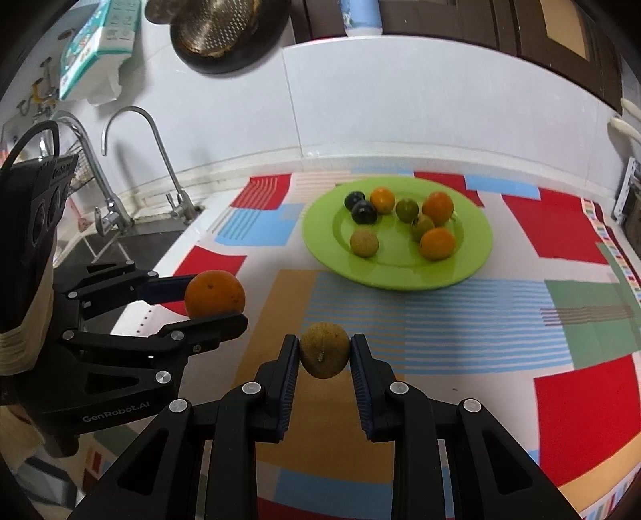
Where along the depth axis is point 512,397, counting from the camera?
125 mm.

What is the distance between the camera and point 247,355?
189 mm.

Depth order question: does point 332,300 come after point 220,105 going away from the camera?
No.

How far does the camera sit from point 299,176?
389 mm.

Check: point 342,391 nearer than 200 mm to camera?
Yes.

